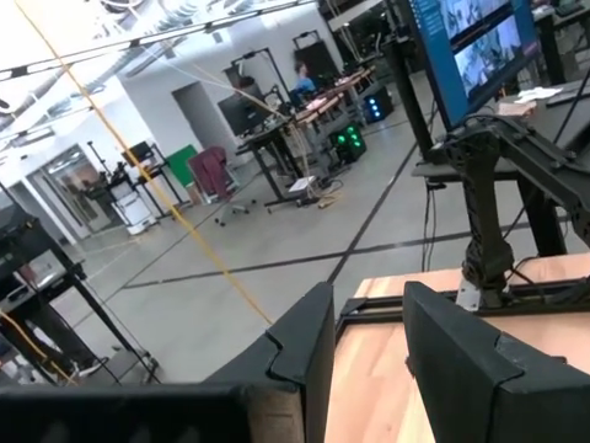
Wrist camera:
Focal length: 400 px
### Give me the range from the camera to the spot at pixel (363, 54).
Approx. 19.3 ft.

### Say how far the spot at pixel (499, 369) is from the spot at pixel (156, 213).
Approx. 22.2 ft.

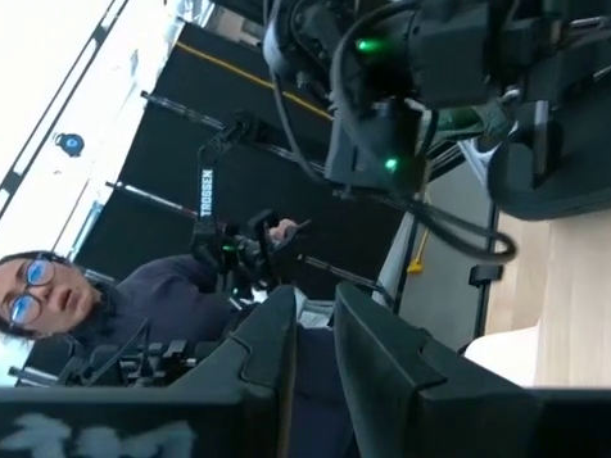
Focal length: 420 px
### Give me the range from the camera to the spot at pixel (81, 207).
Approx. 7.5 ft.

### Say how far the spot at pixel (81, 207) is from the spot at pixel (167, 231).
Approx. 1.8 ft.

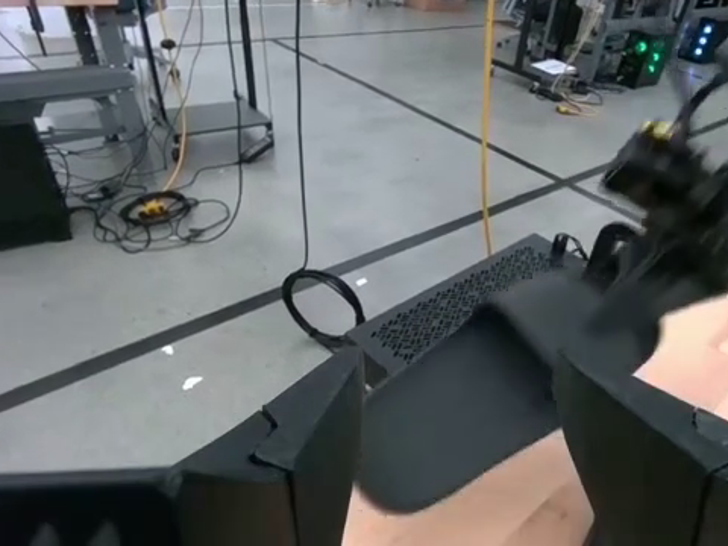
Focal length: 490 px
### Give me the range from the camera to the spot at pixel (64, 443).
Approx. 4.4 ft.

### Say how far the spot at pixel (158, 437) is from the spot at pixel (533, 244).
Approx. 3.6 ft.

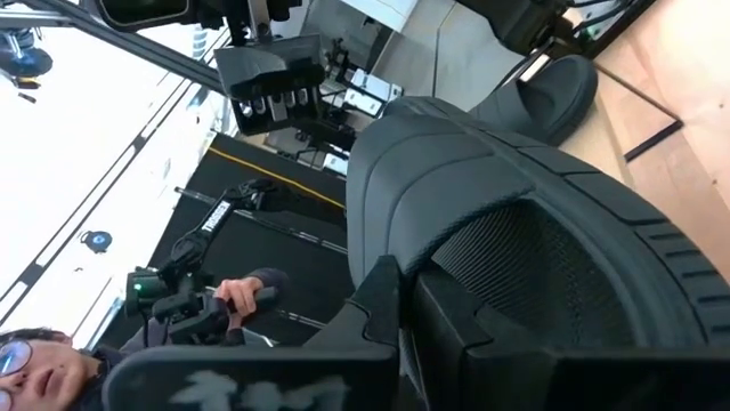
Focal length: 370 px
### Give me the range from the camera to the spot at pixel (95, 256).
Approx. 7.7 ft.

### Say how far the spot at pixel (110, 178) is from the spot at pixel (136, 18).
Approx. 9.9 ft.

